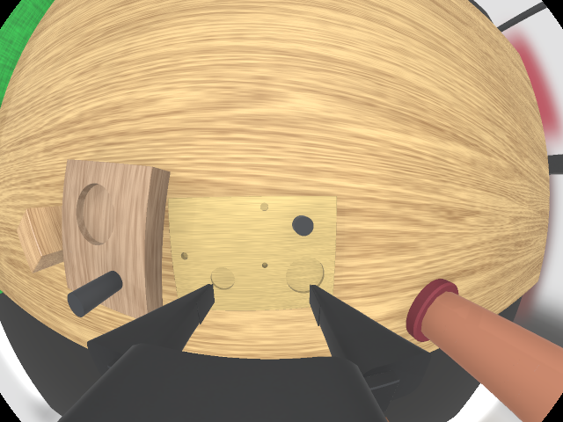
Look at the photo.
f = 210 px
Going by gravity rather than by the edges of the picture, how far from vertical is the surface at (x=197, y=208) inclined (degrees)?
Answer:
90
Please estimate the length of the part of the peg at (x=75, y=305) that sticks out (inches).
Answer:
2.1
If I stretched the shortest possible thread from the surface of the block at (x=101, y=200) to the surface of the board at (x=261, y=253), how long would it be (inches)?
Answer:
0.2
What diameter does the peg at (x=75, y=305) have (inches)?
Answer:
0.7
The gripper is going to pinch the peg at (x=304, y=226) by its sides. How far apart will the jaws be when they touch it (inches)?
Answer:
0.6
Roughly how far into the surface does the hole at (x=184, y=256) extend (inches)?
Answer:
0.3
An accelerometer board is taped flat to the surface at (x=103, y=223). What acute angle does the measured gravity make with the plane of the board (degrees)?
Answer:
90
